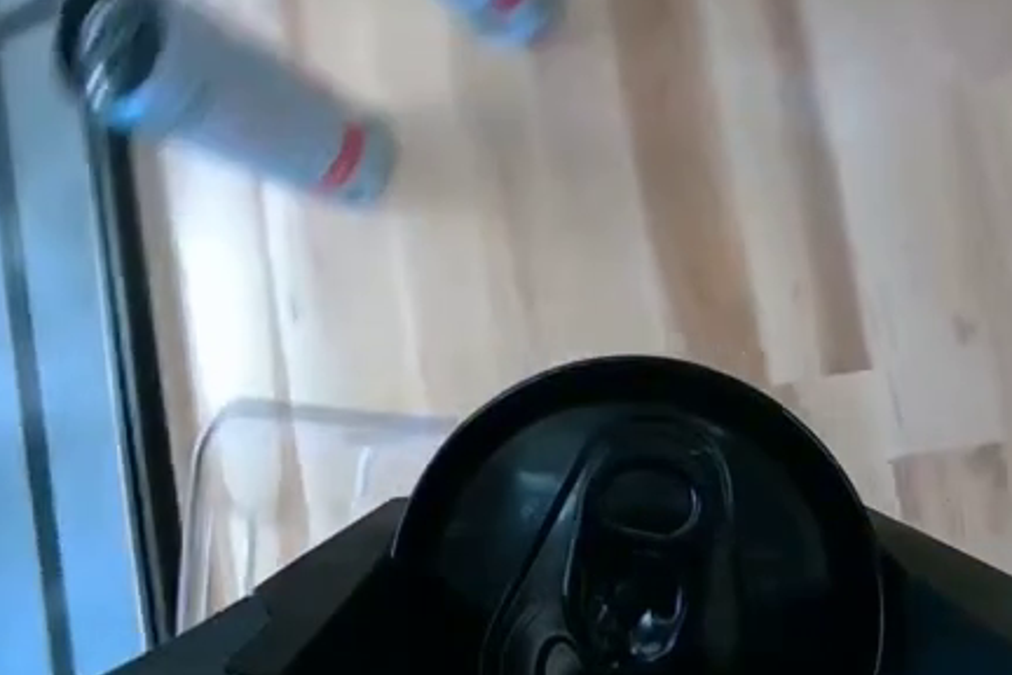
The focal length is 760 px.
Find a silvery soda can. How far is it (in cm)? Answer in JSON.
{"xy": [165, 73], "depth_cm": 28.2}
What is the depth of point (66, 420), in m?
1.780
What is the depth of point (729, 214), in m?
0.355
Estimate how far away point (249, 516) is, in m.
0.454
